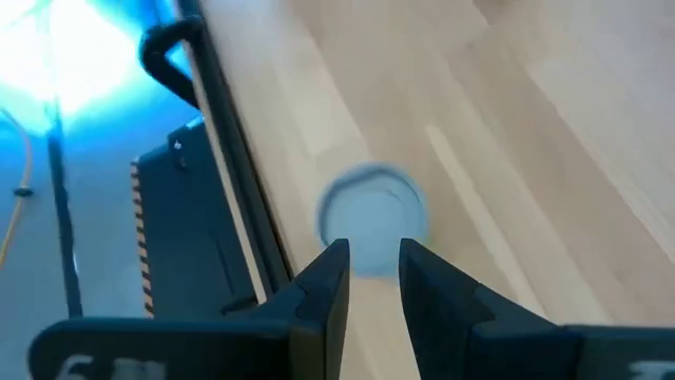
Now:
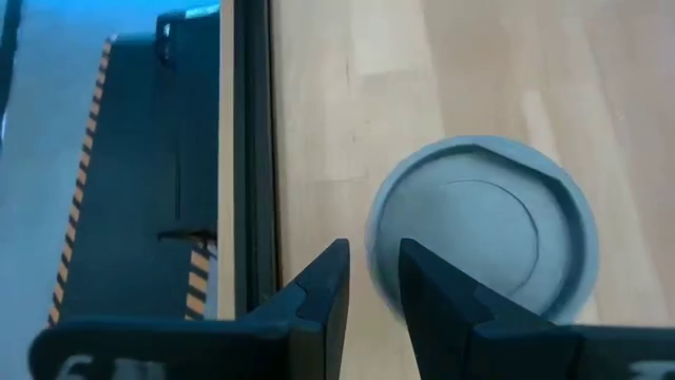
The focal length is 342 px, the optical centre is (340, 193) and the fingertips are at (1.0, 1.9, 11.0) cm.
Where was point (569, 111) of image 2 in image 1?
[458, 130]
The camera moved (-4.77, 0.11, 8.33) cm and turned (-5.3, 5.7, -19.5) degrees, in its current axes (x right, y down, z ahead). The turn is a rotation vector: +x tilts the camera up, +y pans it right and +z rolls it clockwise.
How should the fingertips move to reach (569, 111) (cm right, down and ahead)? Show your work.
Same point in image 1: (458, 130)
Lens distortion: small
Without the rotation = (458, 130) rotated by (5.3, -5.7, 19.5) degrees = (442, 137)
Disparity in x = 442 - 569 = -127 px
Pixels from centre = 442 - 340 = 102 px
Depth = (focal length * move right - pixels from centre * move ahead) / disparity = (342 * (-4.77) - 102 * 8.33) / (-127) = (-1631.34 - 849.66) / (-127) = -2481 / (-127) = 19.5 cm
Right of the camera = (x - centre x) * depth / focal length = (569 - 340) * 19.5 / 342 = 13.1 cm
Down from the camera = (y - centre y) * depth / focal length = (111 - 193) * 19.5 / 342 = -4.7 cm
From the fingertips = (right, down, depth) - fingertips = (13.1, -4.7, 19.5) - (1.0, 1.9, 11.0) = (12.1, -6.6, 8.5) cm
Between the fingers? no
